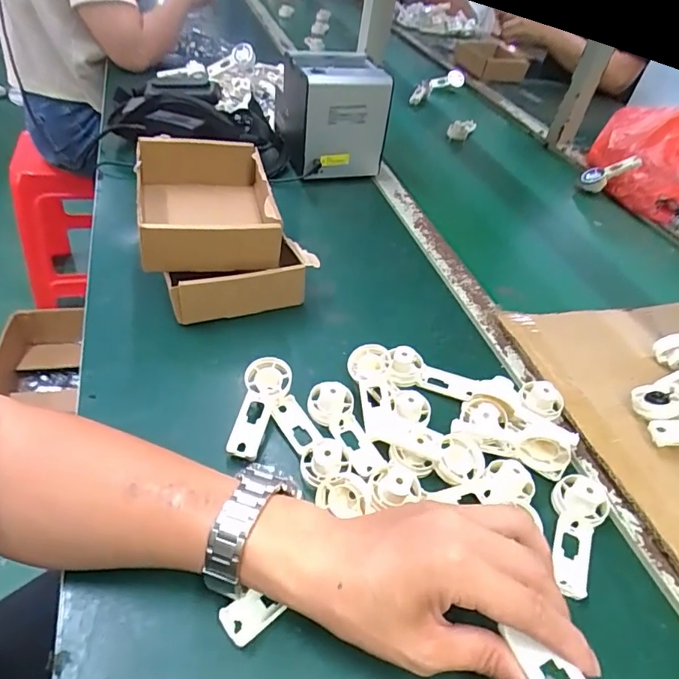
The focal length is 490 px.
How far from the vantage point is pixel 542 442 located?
0.40m

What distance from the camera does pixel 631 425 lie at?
1.518 feet

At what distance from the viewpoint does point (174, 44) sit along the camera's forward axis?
105.1 cm

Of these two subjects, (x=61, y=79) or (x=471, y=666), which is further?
(x=61, y=79)

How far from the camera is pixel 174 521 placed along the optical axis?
288 millimetres

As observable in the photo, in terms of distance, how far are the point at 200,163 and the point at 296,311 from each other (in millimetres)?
208

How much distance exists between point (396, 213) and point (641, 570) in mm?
516

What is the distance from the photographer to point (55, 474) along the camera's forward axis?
299mm

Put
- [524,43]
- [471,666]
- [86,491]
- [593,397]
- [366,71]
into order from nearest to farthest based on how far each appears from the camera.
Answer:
[471,666] < [86,491] < [593,397] < [366,71] < [524,43]

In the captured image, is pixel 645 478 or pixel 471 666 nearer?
pixel 471 666

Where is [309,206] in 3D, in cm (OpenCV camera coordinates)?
(-4.2, -18.9, 69.6)

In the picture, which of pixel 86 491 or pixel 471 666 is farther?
pixel 86 491

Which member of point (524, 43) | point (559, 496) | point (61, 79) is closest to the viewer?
point (559, 496)

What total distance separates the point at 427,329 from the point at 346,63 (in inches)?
16.80

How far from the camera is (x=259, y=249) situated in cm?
48.5

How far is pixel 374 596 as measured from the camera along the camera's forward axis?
0.829 ft

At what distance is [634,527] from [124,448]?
0.39 meters

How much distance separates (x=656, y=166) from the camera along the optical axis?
88.2 centimetres

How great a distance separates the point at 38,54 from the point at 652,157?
1.17 metres

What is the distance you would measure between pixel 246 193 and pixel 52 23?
68.5cm

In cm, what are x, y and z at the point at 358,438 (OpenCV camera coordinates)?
(1.6, 8.4, 41.7)

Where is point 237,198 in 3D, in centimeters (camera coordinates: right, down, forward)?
(-12.0, -16.7, 58.2)

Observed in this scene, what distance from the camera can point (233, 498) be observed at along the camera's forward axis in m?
0.30
